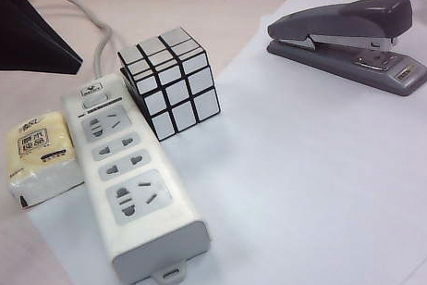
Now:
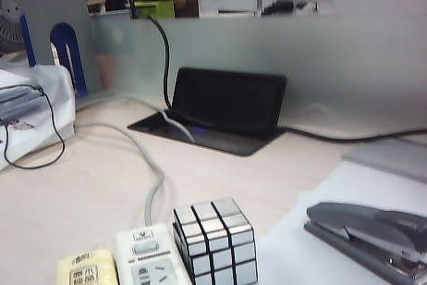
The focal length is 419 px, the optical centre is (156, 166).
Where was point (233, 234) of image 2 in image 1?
[184, 61]
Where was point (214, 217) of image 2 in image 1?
[163, 50]
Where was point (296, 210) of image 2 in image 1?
[258, 36]
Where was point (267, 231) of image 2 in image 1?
[228, 63]
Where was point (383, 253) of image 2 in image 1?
[351, 53]
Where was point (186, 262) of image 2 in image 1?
[139, 104]
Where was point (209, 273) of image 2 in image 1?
[166, 111]
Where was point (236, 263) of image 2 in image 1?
[193, 94]
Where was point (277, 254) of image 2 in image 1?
[240, 82]
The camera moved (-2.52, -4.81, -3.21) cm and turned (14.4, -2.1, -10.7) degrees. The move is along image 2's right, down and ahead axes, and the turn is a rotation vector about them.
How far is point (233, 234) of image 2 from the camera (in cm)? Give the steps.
Match in image 1: (184, 61)
Lens distortion: small
Without the rotation = (184, 61) rotated by (-14.4, 2.1, 10.7) degrees = (207, 176)
Disparity in y = 176 - 234 = -58 px
Pixels from centre = 176 - 166 = 10 px
Depth = (focal length * move down - pixels from centre * move ahead) / disparity = (419 * (-4.81) - 10 * (-3.21)) / (-58) = (-2015.39 - (-32.1)) / (-58) = -1983.29 / (-58) = 34.2 cm
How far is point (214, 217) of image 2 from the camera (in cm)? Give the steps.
Match in image 1: (163, 50)
Lens distortion: small
Without the rotation = (163, 50) rotated by (-14.4, 2.1, 10.7) degrees = (189, 162)
Disparity in y = 162 - 217 = -55 px
Pixels from centre = 162 - 166 = -4 px
Depth = (focal length * move down - pixels from centre * move ahead) / disparity = (419 * (-4.81) - (-4) * (-3.21)) / (-55) = (-2015.39 - 12.84) / (-55) = -2028.23 / (-55) = 36.9 cm
